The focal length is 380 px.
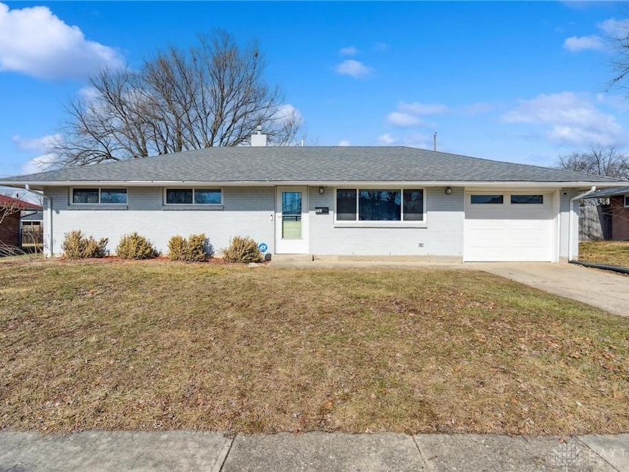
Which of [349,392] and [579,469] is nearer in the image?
[579,469]

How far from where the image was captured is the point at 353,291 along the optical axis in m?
6.90

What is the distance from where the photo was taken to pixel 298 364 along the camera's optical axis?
12.9 ft

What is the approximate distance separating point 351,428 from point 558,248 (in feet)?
37.3

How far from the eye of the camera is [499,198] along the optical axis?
38.7 ft

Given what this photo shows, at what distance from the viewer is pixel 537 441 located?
2.74 m

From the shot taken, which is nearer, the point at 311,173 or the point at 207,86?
the point at 311,173

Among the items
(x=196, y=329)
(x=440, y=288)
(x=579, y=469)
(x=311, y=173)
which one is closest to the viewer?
(x=579, y=469)

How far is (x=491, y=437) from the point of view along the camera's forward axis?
2797 millimetres

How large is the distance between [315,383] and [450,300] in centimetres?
350

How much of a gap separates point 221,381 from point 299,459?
51.6 inches

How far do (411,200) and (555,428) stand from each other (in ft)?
30.0

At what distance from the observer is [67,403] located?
10.7 ft

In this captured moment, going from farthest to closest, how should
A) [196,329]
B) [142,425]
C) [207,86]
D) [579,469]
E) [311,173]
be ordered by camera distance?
[207,86]
[311,173]
[196,329]
[142,425]
[579,469]

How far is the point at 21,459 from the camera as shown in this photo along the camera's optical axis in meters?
2.60

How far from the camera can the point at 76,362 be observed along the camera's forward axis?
402 centimetres

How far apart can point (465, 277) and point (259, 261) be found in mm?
5788

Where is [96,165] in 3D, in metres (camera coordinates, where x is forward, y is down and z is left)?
(13.07, -2.40, 7.44)

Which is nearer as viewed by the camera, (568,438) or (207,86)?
(568,438)

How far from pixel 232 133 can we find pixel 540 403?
28.0 meters

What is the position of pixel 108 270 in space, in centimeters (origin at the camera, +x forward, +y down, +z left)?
(918, 82, 493)

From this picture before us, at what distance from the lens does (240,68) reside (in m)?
27.7

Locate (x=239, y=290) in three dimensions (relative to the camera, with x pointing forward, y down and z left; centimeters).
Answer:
(701, 100, 137)
